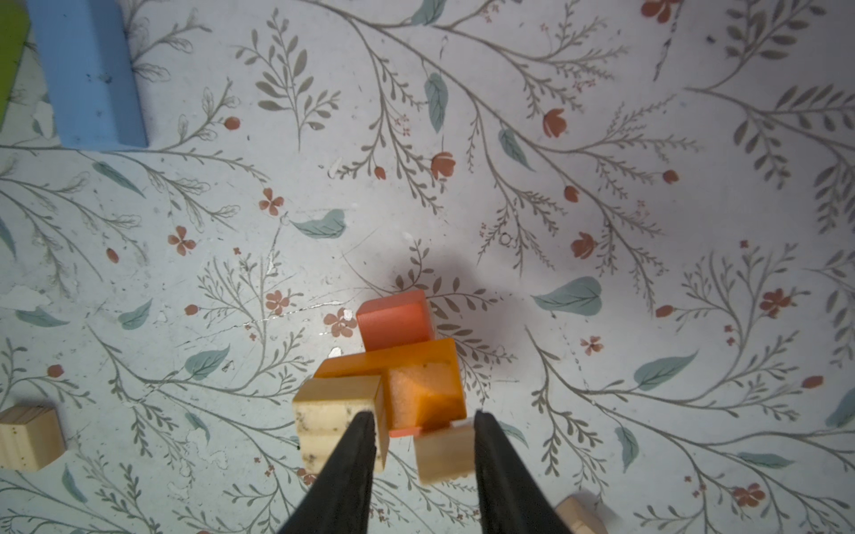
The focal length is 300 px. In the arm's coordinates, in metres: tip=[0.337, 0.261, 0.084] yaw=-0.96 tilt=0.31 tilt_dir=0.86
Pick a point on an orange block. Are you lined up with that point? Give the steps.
Orange block: at (393, 319)
Spot straight below the gripper: (425, 390)
Gap right in the picture ≈ -0.014 m
Gap up in the picture ≈ 0.021 m
Picture right, in the arm's axes = (cos(yaw), sin(yaw)) = (cos(-0.96), sin(-0.96)) = (0.574, -0.819)
Picture up, in the arm's axes = (-sin(yaw), cos(yaw)) = (0.819, 0.574)
Move = gap right * picture right + gap up * picture up = -0.014 * (0.574, -0.819) + 0.021 * (0.819, 0.574) = (0.009, 0.024) m
Goal = tip + move = (0.337, 0.261) + (0.009, 0.024) = (0.346, 0.285) m
Length of the move = sqrt(0.009^2 + 0.024^2) = 0.026 m
Lined up (within 0.02 m)? 0.026 >= 0.02, so no
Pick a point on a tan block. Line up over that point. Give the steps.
Tan block: at (574, 514)
Spot straight below the gripper: (425, 390)
Gap right in the picture ≈ 0.080 m
Gap up in the picture ≈ -0.091 m
Picture right, in the arm's axes = (cos(yaw), sin(yaw)) = (cos(-0.96), sin(-0.96)) = (0.574, -0.819)
Picture up, in the arm's axes = (-sin(yaw), cos(yaw)) = (0.819, 0.574)
Move = gap right * picture right + gap up * picture up = 0.080 * (0.574, -0.819) + (-0.091) * (0.819, 0.574) = (-0.029, -0.118) m
Goal = tip + move = (0.337, 0.261) + (-0.029, -0.118) = (0.308, 0.143) m
Length of the move = sqrt((-0.029)^2 + (-0.118)^2) = 0.122 m
Lined up to begin with (within 0.02 m)? 0.122 >= 0.02, so no
